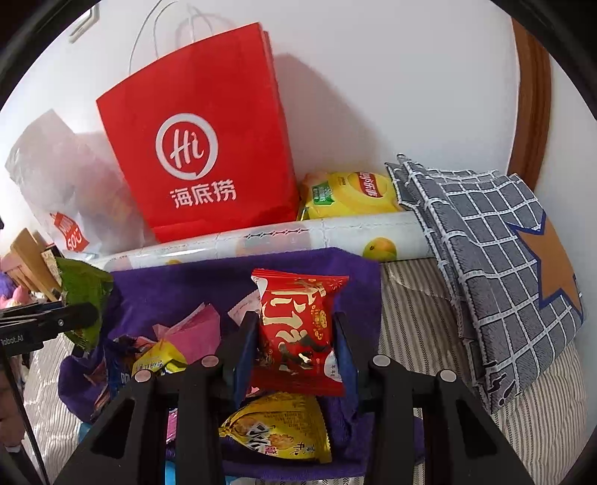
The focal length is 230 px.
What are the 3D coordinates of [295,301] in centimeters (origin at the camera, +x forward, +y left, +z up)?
(10.9, 0.0, -2.0)

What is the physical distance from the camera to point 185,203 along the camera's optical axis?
274 millimetres

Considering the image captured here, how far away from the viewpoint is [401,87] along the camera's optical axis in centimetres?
24.3

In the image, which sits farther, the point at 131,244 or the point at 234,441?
the point at 131,244

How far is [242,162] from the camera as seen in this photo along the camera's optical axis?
0.758 ft

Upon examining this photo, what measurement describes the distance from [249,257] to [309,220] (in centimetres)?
8.1

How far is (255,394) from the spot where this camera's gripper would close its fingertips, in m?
0.061

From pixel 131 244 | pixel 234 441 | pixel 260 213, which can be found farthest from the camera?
pixel 131 244

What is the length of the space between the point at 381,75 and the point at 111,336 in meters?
0.520

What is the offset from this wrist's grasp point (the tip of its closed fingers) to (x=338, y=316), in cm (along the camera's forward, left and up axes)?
(-1.9, -2.1, 0.9)

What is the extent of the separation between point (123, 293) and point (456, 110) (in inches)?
23.53

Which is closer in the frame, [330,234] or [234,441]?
[234,441]

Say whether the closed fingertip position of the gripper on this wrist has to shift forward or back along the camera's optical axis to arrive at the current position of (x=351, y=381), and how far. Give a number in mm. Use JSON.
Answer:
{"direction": "back", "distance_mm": 53}

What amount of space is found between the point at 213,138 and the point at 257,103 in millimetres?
62

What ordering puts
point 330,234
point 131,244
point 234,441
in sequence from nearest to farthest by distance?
point 234,441 < point 330,234 < point 131,244

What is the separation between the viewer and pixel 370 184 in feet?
1.014

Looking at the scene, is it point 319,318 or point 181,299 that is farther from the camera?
point 181,299

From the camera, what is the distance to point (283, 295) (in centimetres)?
11.2

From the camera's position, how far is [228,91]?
0.172 metres

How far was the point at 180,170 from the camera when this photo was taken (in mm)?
239

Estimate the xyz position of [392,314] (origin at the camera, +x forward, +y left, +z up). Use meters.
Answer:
(0.214, -0.099, -0.055)

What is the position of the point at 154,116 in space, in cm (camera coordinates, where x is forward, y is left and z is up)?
(18.5, 15.9, 16.1)

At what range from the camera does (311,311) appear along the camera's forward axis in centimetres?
10.5

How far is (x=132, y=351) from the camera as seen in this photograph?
0.160 m

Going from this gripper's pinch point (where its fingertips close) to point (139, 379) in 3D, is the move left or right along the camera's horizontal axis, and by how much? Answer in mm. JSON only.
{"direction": "left", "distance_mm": 57}

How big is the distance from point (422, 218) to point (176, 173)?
30.2 cm

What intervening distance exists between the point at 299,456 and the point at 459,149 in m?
0.477
